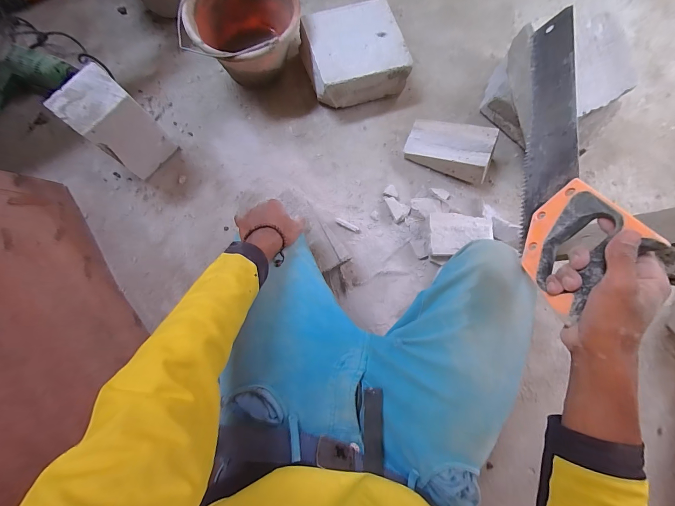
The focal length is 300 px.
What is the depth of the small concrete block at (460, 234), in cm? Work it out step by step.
Endpoints: (428, 234), (493, 234)
True span ≈ 15.3 cm
Span in the image = 493 - 428 = 65 px
Distance = focal length × true span / span in the image = 300 × 15.3 / 65 = 70.6 cm
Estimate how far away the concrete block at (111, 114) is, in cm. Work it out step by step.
Endpoints: (67, 81), (158, 168)
True span ≈ 26.9 cm
Span in the image = √((158 - 67)² + (168 - 81)²) = 126 px
Distance = focal length × true span / span in the image = 300 × 26.9 / 126 = 64.0 cm
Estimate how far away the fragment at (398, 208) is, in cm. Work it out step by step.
Endpoints: (386, 196), (398, 223)
True span ≈ 7.1 cm
Span in the image = √((398 - 386)² + (223 - 196)²) = 30 px
Distance = focal length × true span / span in the image = 300 × 7.1 / 30 = 71.0 cm
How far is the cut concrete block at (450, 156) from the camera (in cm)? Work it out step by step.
Endpoints: (410, 131), (491, 158)
True span ≈ 20.8 cm
Span in the image = √((491 - 410)² + (158 - 131)²) = 85 px
Distance = focal length × true span / span in the image = 300 × 20.8 / 85 = 73.4 cm
